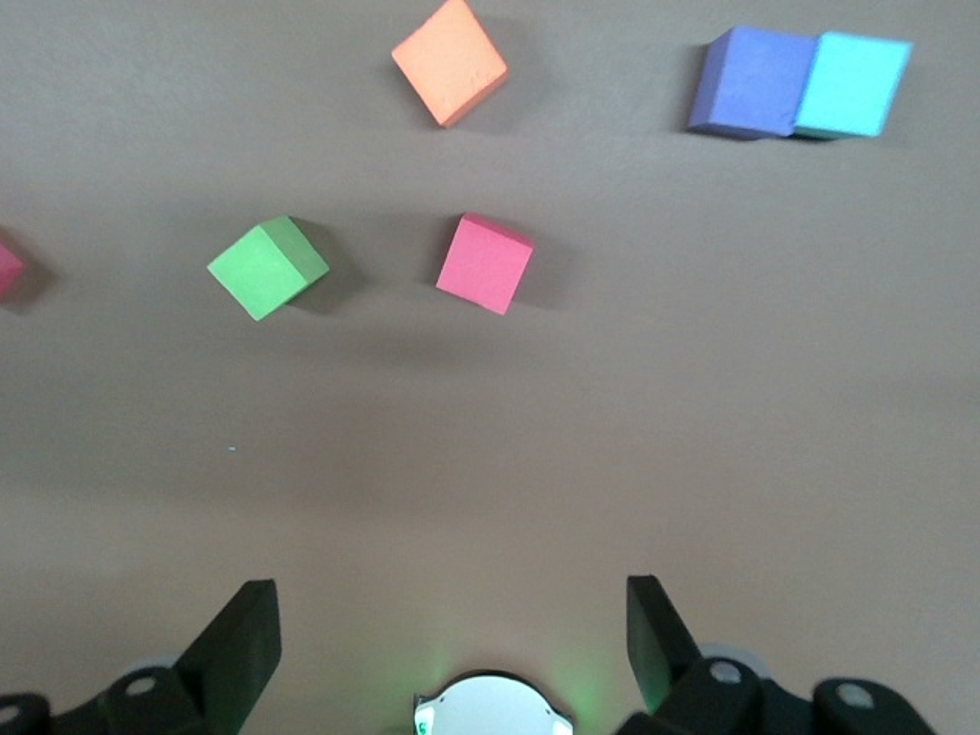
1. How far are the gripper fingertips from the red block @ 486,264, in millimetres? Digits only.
334
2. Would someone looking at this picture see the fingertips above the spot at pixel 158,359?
no
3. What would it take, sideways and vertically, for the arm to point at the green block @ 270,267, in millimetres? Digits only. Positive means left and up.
(+166, +105)
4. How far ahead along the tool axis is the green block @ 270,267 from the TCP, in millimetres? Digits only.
329
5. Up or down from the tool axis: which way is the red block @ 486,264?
up
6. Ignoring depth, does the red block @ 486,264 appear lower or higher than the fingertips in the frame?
higher
